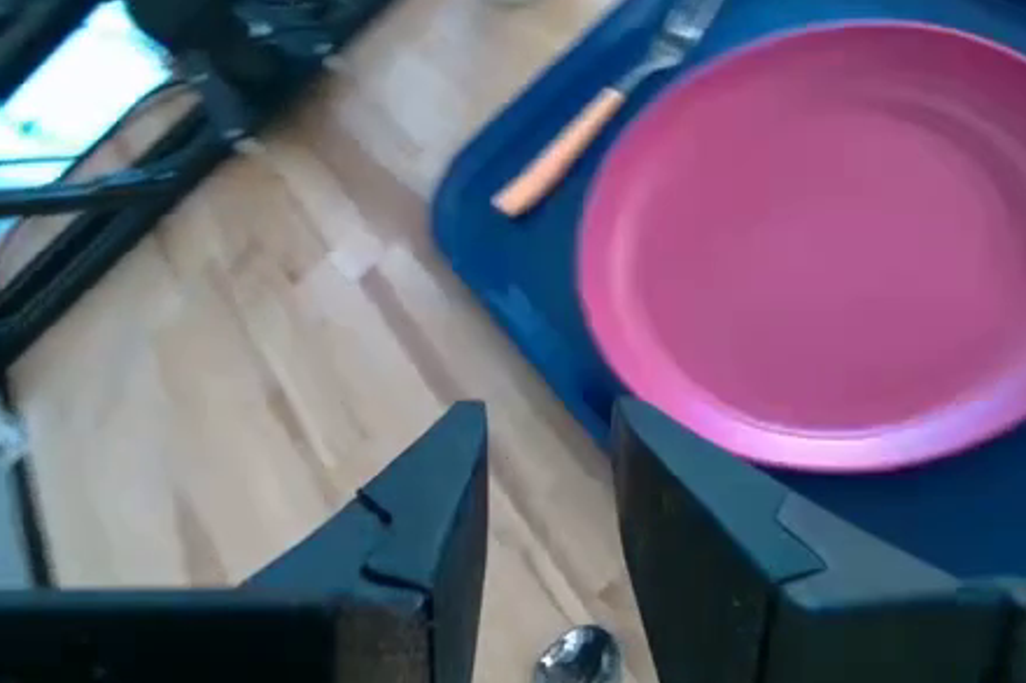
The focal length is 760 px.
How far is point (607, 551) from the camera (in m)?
0.394
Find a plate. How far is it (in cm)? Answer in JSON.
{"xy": [861, 217], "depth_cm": 39.7}
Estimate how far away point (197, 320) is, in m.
0.613
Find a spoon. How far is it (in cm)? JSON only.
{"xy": [577, 670], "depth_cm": 37.0}
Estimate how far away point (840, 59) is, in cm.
42.3
